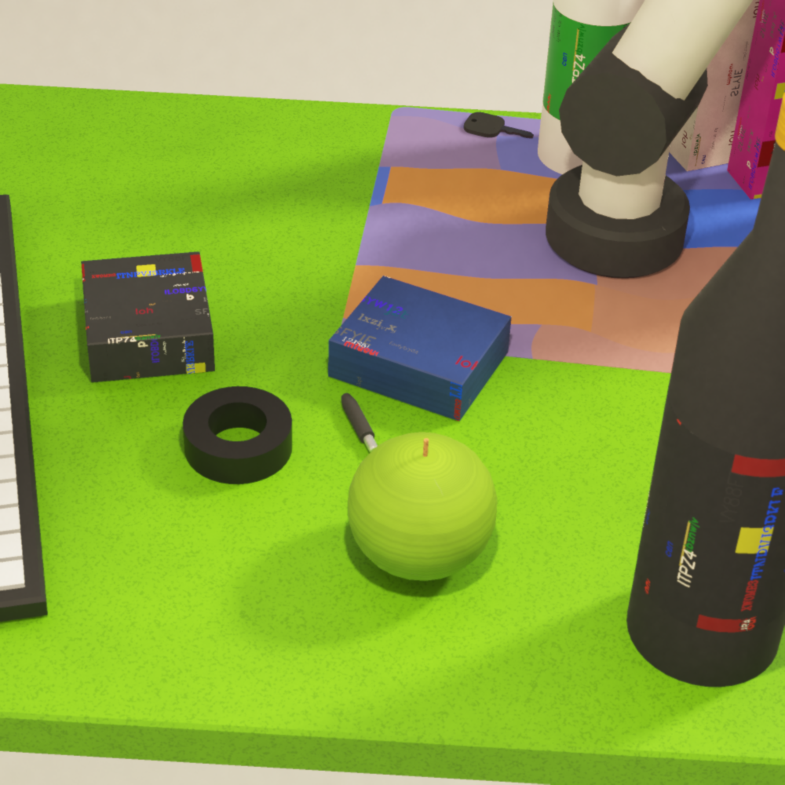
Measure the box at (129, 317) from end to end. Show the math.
Physical size ≈ 7.1 cm
Opposite edges: (86, 321), (209, 310)
Size in pixels = sqrt((209 - 86)^2 + (321 - 310)^2) = 123 px
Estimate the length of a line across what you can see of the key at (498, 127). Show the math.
Physical size ≈ 4.9 cm
Opposite edges: (465, 120), (533, 135)
Size in pixels = sqrt((533 - 465)^2 + (135 - 120)^2) = 70 px
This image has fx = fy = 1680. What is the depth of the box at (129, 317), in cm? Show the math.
Distance from the camera = focal length * physical size / size in pixels = 1680 * 7.1 / 123 = 97.0 cm
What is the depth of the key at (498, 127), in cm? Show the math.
Distance from the camera = focal length * physical size / size in pixels = 1680 * 4.9 / 70 = 117.6 cm
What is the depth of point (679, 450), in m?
0.736
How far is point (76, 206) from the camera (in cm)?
109.9
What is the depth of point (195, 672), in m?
0.807
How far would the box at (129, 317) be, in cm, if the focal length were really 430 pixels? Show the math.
Distance from the camera = focal length * physical size / size in pixels = 430 * 7.1 / 123 = 24.8 cm
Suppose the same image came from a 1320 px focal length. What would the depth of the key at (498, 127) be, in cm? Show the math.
Distance from the camera = focal length * physical size / size in pixels = 1320 * 4.9 / 70 = 92.4 cm
